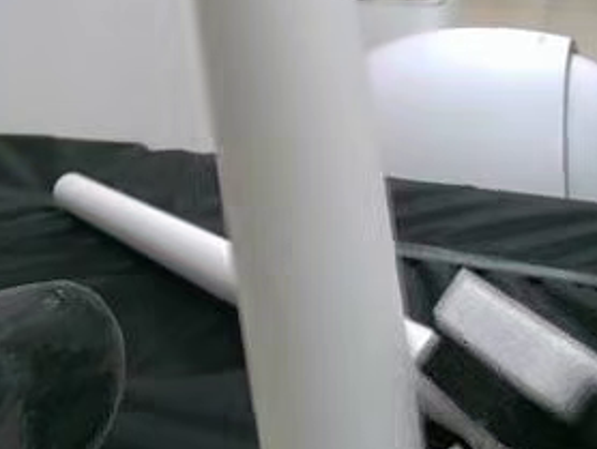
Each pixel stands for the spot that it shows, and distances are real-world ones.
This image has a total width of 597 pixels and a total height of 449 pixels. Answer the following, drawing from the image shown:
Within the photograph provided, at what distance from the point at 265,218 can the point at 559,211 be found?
448 millimetres

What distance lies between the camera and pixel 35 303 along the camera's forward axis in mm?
87

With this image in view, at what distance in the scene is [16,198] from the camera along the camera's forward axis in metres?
0.647

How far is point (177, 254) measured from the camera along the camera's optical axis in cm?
51.8

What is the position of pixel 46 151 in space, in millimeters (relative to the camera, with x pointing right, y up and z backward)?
(-208, 60, -720)

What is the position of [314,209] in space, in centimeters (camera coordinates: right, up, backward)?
(0.3, 0.3, -18.2)

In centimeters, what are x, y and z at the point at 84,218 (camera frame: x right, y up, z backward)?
(-14.7, 0.4, -60.2)

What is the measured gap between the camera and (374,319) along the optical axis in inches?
7.30

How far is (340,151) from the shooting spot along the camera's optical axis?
0.599ft

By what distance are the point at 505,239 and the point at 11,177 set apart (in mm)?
379

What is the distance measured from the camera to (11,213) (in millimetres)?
630

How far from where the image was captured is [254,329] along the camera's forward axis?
0.191 m

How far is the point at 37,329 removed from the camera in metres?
0.082

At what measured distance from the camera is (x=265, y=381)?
0.191m

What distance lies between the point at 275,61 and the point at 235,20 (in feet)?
0.039

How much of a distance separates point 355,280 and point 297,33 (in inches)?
2.06
